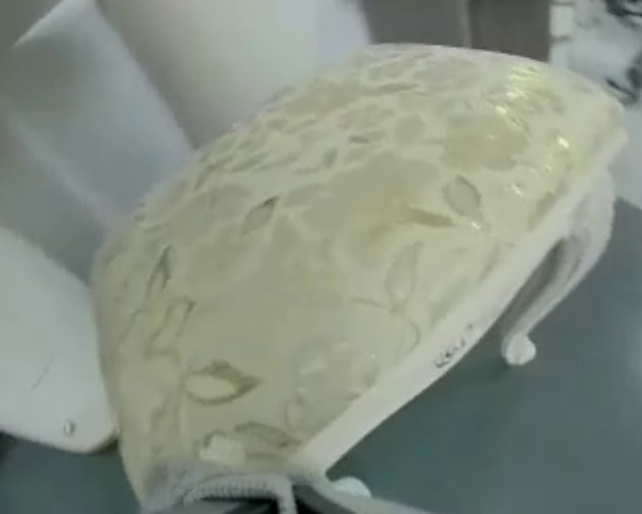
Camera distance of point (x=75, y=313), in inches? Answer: That's 20.7 in.
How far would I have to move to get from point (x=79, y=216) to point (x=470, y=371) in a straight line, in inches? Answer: That's roughly 40.6 in.
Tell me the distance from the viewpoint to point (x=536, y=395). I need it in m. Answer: The camera is 0.395 m from point (x=536, y=395).
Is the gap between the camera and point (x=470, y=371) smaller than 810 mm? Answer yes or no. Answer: Yes
